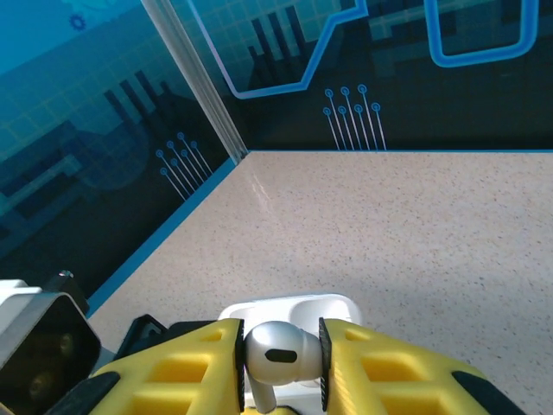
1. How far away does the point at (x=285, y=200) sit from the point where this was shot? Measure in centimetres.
Around 68.2 centimetres.
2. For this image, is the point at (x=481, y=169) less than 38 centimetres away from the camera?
No.
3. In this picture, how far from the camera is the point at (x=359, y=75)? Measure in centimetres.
Around 61.9 centimetres.
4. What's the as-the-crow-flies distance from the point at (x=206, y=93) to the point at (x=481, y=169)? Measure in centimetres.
Around 64.4 centimetres.
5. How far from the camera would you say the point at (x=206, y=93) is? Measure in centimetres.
Around 85.9 centimetres.
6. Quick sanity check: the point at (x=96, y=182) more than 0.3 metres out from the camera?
Yes.
